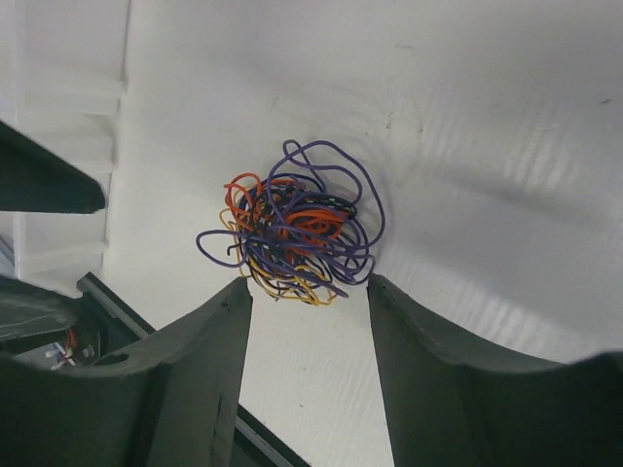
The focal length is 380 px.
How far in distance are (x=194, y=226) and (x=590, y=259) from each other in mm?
251

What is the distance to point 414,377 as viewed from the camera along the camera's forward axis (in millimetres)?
86

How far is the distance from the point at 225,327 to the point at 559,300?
0.449ft

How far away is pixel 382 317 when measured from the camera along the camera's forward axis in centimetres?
12.4

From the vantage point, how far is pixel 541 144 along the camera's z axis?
0.151m

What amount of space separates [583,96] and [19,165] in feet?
0.669

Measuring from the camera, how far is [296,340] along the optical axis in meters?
0.250

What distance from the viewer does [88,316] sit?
0.424 metres

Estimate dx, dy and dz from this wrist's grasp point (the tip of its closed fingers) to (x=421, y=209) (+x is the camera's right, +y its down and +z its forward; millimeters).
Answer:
(55, -32, 36)

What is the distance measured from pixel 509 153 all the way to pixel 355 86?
0.083 meters

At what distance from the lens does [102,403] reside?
0.047 meters

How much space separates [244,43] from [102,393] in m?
0.237

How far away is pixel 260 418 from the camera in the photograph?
0.936 feet

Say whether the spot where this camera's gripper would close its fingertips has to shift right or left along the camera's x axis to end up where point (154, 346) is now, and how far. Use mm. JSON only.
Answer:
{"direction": "left", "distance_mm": 33}

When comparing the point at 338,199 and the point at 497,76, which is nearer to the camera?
the point at 497,76

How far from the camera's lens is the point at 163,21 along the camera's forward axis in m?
0.279

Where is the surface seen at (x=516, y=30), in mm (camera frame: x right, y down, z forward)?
(82, -83, 150)

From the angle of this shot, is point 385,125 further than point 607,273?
Yes

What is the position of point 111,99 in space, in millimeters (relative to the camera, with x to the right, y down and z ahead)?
(-170, -118, 319)

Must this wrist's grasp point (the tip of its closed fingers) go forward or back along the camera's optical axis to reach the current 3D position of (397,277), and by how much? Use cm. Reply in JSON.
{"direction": "forward", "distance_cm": 5.0}

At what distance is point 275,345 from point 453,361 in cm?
20.8

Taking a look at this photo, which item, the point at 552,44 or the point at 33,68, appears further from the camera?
the point at 33,68

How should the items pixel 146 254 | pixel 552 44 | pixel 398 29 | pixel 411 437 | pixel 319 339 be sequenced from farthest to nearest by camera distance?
pixel 146 254, pixel 319 339, pixel 398 29, pixel 552 44, pixel 411 437

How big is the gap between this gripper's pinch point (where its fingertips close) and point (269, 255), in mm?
49

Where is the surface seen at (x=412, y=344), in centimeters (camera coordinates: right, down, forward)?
(2.3, 2.4, 8.7)

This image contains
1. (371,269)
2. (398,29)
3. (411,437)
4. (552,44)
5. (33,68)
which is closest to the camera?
(411,437)

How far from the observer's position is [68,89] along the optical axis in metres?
0.285
